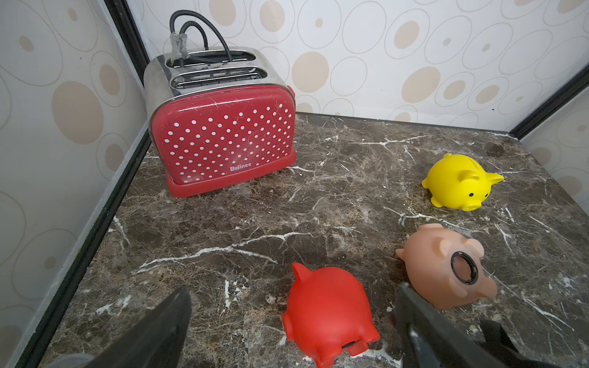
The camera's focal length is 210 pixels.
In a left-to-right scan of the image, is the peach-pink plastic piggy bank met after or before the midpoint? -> after
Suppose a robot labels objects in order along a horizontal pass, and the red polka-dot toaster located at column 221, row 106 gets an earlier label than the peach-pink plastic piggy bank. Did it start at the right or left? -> left
